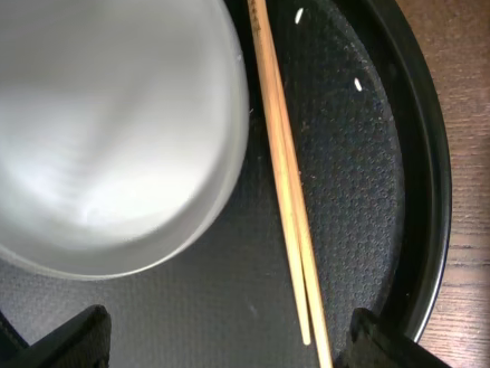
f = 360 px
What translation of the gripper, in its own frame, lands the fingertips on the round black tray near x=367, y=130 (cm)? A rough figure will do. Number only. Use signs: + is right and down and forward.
(+7, -3, +10)
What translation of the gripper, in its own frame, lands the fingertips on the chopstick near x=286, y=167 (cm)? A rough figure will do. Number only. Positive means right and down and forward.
(+3, -1, +10)
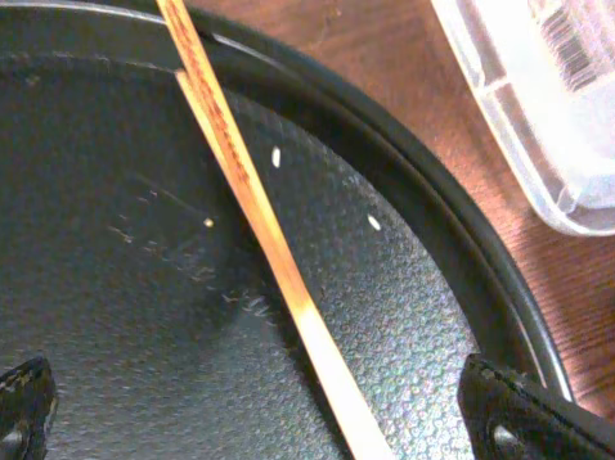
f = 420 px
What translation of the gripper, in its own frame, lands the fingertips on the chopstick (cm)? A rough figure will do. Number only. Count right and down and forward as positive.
(+3, +5, +3)
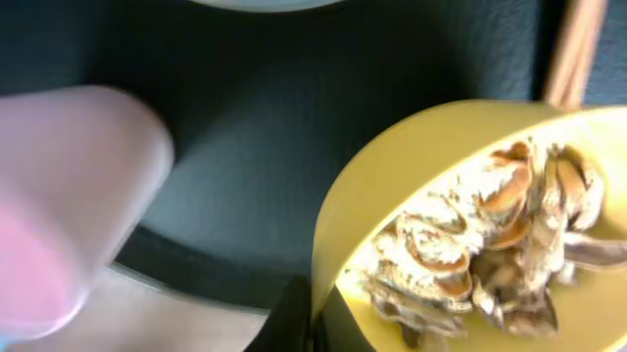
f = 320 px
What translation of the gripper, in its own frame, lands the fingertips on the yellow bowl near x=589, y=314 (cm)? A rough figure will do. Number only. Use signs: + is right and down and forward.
(+9, +1, +1)
